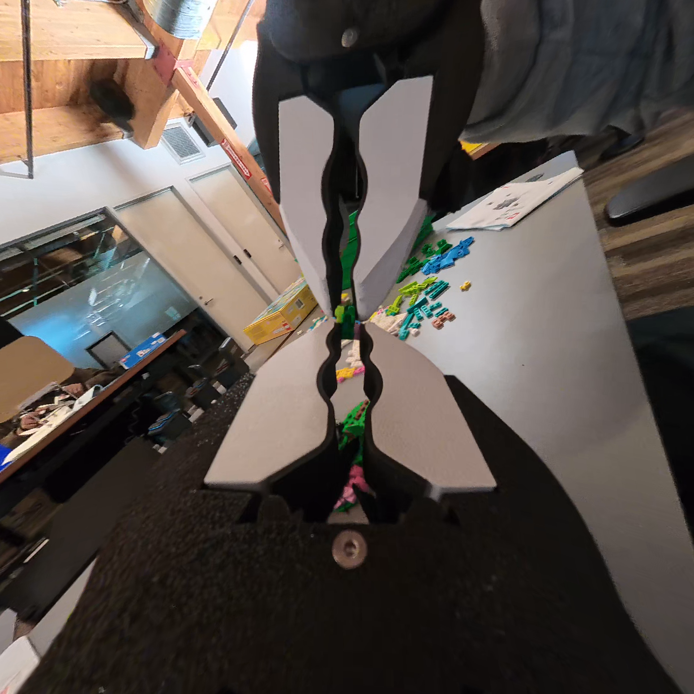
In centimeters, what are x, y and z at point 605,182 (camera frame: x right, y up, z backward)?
(166.1, 105.8, -187.0)

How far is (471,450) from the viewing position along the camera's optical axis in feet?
0.233

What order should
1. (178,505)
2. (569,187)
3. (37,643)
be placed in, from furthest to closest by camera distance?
(569,187), (37,643), (178,505)

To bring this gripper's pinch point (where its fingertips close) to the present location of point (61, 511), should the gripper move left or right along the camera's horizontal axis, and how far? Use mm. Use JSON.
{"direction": "left", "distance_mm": 468}

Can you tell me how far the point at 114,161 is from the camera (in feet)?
11.902

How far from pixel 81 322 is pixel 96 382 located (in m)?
1.873

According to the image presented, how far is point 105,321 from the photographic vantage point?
10.914 ft

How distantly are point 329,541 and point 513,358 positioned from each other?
22.9 centimetres

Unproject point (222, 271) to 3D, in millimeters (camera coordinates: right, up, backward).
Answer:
(-1893, 1140, -4426)

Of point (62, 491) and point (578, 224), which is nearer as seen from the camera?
point (578, 224)

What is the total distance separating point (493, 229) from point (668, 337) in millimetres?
262

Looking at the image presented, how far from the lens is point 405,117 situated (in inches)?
4.24

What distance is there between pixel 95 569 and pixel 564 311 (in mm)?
300

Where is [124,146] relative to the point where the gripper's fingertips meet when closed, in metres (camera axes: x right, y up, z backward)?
(-2.861, 2.563, -3.594)

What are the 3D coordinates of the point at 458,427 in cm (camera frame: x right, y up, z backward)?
(2.9, -2.1, -7.7)

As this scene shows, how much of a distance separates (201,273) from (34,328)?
1861mm

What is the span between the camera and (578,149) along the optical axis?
2.559 metres

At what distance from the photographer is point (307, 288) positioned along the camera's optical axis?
2.577ft

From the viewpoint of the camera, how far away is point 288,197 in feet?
0.420

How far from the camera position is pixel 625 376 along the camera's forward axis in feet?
0.560

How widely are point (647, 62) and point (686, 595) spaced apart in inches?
11.99

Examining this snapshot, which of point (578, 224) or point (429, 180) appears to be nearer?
point (429, 180)

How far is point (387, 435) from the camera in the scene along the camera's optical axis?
0.075 meters

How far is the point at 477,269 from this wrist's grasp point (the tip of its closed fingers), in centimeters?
31.9

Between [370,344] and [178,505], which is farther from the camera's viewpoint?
[370,344]

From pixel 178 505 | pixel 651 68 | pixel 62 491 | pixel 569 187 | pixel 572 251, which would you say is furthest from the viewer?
pixel 62 491

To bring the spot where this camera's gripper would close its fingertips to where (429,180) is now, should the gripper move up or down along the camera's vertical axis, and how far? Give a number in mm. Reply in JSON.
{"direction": "up", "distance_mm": 53}
